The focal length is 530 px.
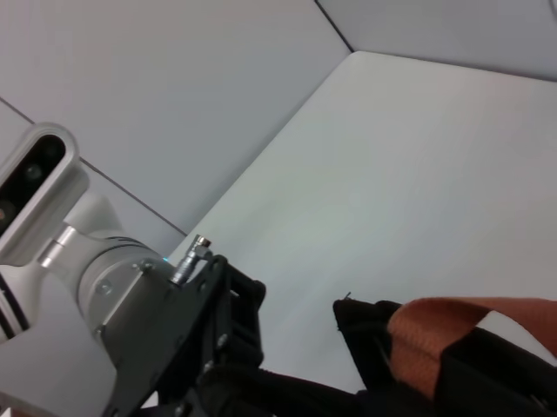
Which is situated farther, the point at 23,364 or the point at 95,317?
the point at 23,364

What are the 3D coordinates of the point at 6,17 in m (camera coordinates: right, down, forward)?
(-0.354, -0.245, 0.677)

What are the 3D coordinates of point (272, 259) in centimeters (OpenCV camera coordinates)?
(-1.5, 6.4, 67.7)

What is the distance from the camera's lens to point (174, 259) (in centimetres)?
83.6

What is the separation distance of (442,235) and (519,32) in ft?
0.724

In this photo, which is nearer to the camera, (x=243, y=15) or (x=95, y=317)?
(x=95, y=317)

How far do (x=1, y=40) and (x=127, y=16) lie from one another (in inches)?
6.48

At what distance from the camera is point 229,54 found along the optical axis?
82.4 centimetres

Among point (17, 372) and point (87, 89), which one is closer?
point (87, 89)

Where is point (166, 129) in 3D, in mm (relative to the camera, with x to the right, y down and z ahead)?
(-184, -126, 824)

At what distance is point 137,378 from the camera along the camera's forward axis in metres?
0.213

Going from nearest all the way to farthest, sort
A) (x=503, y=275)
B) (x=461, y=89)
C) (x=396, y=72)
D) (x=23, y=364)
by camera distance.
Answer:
(x=503, y=275) < (x=461, y=89) < (x=396, y=72) < (x=23, y=364)

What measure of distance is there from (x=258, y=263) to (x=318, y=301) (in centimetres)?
13.2

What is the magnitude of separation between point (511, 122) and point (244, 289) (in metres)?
0.440

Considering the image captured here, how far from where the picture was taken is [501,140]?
55.0 cm

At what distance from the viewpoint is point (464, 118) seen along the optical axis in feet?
1.984

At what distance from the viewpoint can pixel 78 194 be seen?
0.281 m

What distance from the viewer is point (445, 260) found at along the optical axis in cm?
50.7

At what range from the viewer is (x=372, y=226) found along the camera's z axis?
0.596m

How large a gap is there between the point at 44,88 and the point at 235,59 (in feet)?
0.919

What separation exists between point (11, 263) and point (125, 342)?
3.05 inches

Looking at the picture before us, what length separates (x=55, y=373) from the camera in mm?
905

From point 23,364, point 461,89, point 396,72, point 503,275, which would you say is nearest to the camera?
point 503,275
